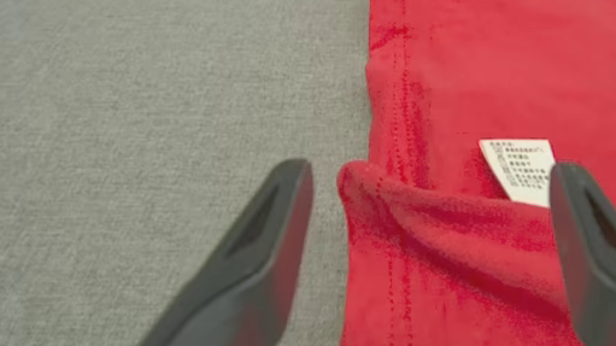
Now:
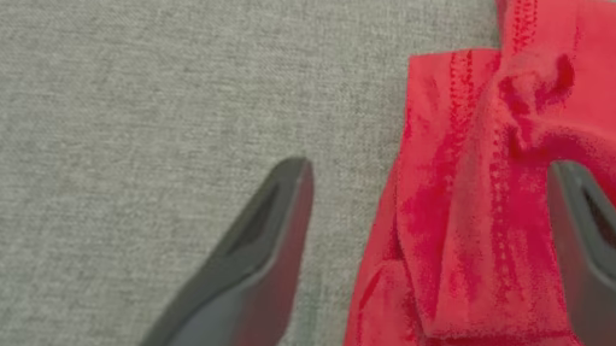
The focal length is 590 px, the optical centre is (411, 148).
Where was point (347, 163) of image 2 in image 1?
[336, 267]
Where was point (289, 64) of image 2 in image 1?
hidden
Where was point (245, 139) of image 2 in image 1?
hidden
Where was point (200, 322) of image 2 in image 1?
on the gripper
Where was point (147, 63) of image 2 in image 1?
[181, 202]
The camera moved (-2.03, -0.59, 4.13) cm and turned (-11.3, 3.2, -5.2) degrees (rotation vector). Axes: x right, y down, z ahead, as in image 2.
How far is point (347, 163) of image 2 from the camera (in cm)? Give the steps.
Match in image 1: (336, 267)
Lens distortion: small
Without the rotation = (336, 267) rotated by (11.3, -3.2, 5.2) degrees = (299, 141)
Parallax in x = 299 - 347 = -48 px
Pixels from centre = 299 - 411 = -112 px
Depth = (focal length * move right - pixels from centre * move ahead) / parallax = (590 * (-2.03) - (-112) * 4.13) / (-48) = (-1197.7 - (-462.56)) / (-48) = -735.14 / (-48) = 15.3 cm
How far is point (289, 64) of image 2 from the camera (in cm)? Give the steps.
Match in image 1: hidden, so can't triangulate
Estimated depth ~ 16.5 cm
